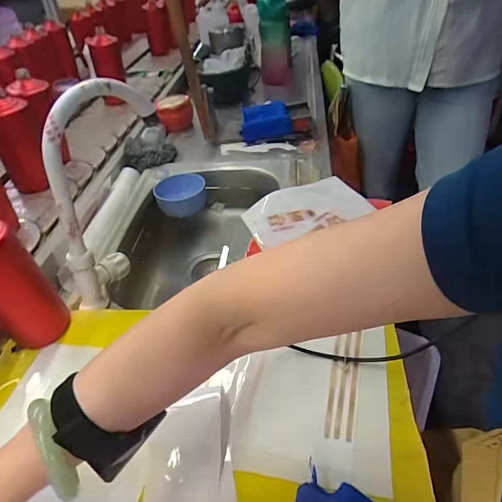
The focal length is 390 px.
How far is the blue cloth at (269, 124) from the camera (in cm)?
99.4
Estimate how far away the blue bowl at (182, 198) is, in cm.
88.1
